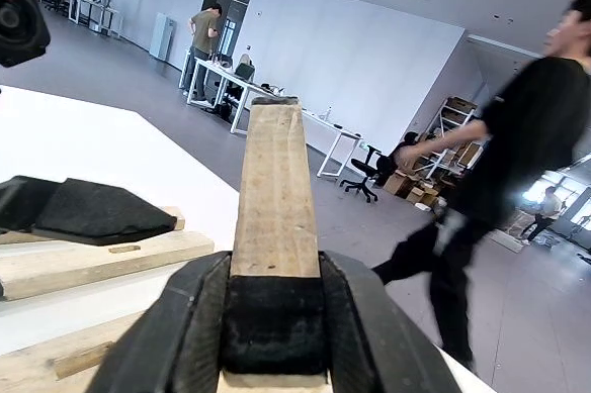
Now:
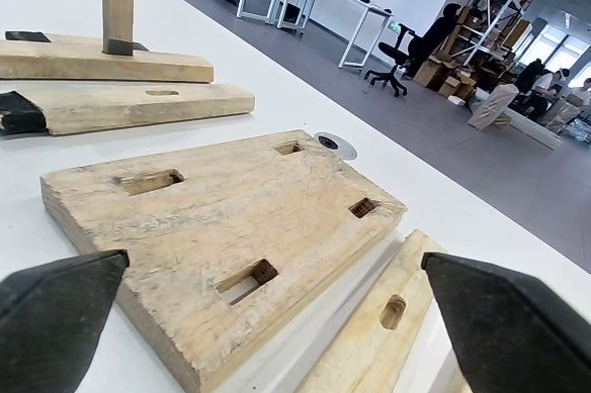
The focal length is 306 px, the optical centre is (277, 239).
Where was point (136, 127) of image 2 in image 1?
[92, 283]
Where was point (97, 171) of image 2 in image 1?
[33, 353]
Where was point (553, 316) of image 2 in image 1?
on the gripper
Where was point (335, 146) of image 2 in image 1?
hidden
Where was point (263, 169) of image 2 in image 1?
hidden
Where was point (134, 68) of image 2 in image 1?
hidden
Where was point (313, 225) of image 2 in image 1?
out of view
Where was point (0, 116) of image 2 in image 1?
out of view
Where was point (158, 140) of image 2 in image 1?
[110, 296]
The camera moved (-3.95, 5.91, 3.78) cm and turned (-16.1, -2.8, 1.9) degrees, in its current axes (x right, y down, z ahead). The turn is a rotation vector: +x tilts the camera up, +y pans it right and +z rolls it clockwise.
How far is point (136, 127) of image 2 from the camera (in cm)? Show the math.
Match in image 1: (92, 283)
Lens distortion: small
Corrected for the turn = (92, 283) rotated by (16.1, 2.8, -1.9) degrees = (113, 202)
Parallax in y = 202 - 127 = 75 px
Pixels from centre = 202 - 239 = -37 px
Depth = (focal length × move down - pixels from centre × move ahead) / parallax = (306 × 5.91 - (-37) × 3.78) / 75 = (1808.46 - (-139.86)) / 75 = 1948.32 / 75 = 26.0 cm
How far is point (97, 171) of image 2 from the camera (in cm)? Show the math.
Match in image 1: (33, 353)
Lens distortion: small
Corrected for the turn = (33, 353) rotated by (16.1, 2.8, -1.9) degrees = (73, 267)
Parallax in y = 267 - 171 = 96 px
Pixels from centre = 267 - 239 = 28 px
Depth = (focal length × move down - pixels from centre × move ahead) / parallax = (306 × 5.91 - 28 × 3.78) / 96 = (1808.46 - 105.84) / 96 = 1702.62 / 96 = 17.7 cm
